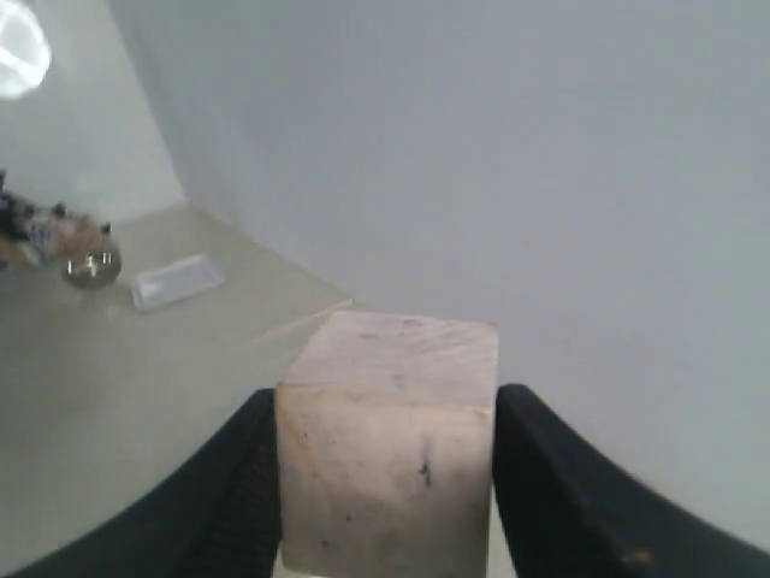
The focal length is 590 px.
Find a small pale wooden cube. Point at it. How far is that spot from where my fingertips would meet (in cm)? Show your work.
Where the fingertips would meet: at (391, 432), depth ≈ 12.0 cm
Small pale wooden cube: at (386, 400), depth ≈ 9.8 cm
Ahead = object depth − fingertip depth = 9.8 − 12.0 = -2.2 cm
Right of the fingertips ≈ -0.1 cm
Down from the fingertips ≈ -1.2 cm
Distance = √(ahead² + right² + down²) = √((-2.2)² + (-0.1)² + (-1.2)²) = 2.5 cm
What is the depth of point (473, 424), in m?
0.096
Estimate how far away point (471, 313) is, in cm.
69.7
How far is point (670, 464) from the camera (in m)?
0.516
